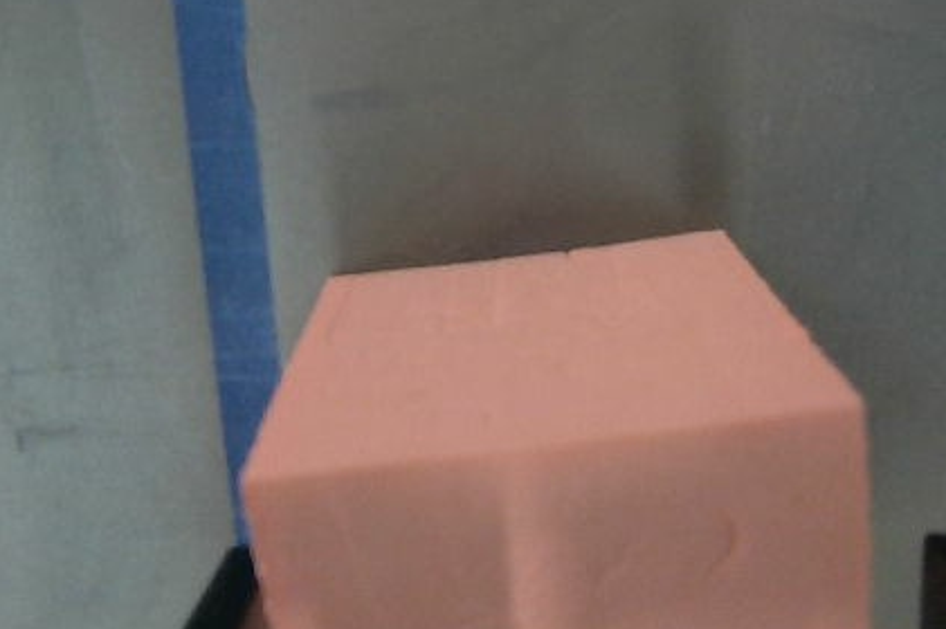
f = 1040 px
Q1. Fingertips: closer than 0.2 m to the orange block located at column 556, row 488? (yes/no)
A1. yes

